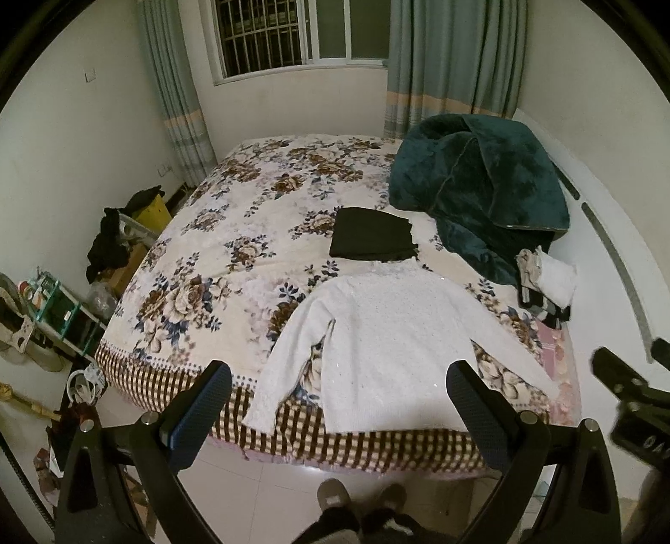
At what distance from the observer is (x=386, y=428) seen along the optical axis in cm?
51.7

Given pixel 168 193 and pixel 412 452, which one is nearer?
pixel 412 452

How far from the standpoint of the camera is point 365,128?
1583mm

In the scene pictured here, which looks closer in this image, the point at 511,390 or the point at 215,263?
the point at 511,390

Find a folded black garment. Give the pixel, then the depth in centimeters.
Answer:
[372,238], 90.6 centimeters

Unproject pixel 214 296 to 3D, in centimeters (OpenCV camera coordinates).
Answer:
(-38.3, 7.5, 76.4)

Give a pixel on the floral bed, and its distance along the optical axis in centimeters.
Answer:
(232,233), 94.5 centimeters

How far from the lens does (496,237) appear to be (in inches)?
33.25

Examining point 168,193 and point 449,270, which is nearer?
point 449,270

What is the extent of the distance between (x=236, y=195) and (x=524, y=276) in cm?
122.5

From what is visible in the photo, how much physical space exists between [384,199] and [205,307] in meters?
0.803

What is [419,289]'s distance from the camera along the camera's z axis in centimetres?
76.7

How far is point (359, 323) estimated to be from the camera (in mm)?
701

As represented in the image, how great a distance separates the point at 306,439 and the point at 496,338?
0.593 m

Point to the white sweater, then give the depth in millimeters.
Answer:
[391,348], 649 millimeters

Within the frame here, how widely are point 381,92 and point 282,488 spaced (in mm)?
2135

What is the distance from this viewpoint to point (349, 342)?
66.3 cm

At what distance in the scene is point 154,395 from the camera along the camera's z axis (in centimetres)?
54.7

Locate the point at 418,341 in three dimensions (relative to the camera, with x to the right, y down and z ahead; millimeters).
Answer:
(224, 186, 657)

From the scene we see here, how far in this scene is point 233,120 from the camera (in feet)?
5.138
